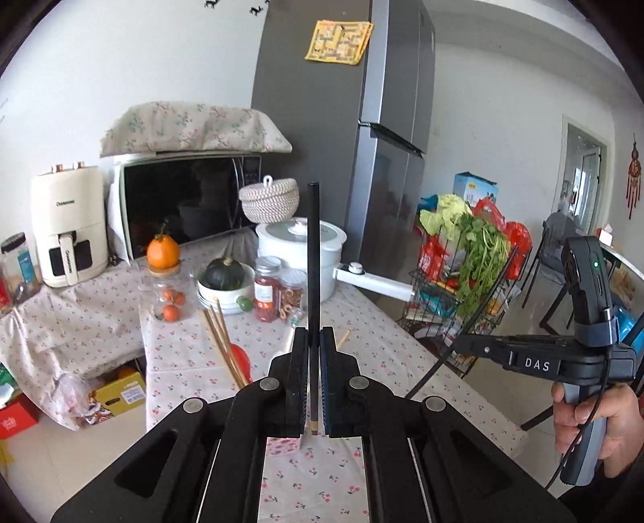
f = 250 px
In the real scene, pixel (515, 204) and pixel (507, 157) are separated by 0.56 meters, point to point.
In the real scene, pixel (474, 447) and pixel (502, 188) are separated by 3.15 meters, point to point.
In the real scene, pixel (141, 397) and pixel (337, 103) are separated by 1.16 meters, point to point.
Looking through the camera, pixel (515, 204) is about 2.07 meters away.
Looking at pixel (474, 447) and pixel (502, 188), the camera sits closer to pixel (474, 447).
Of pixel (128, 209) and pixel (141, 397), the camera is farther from pixel (141, 397).
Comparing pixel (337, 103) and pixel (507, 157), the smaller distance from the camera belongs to pixel (337, 103).
